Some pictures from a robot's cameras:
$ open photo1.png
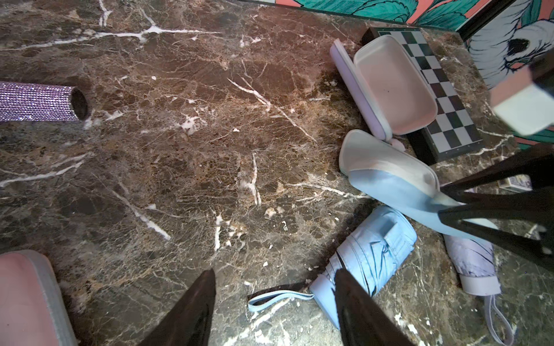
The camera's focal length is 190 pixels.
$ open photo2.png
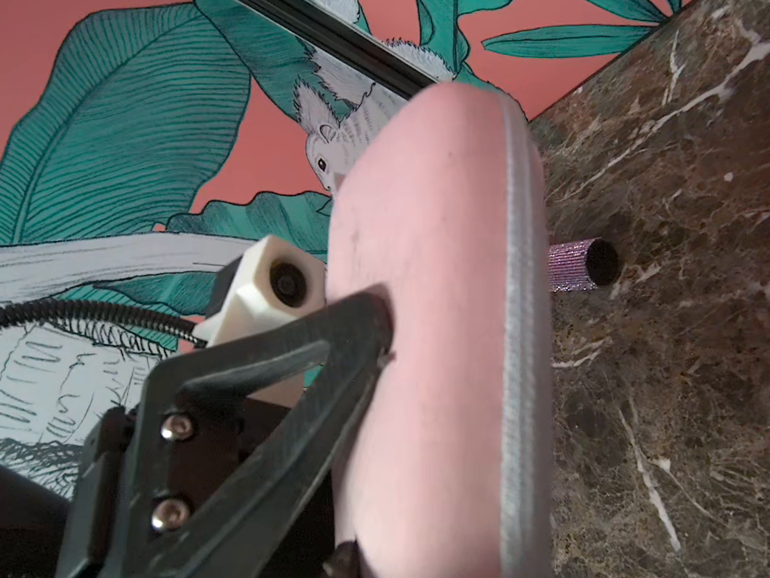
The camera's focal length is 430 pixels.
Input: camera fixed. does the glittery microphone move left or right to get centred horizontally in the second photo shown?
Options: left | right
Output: left
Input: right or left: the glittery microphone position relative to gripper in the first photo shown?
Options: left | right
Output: left
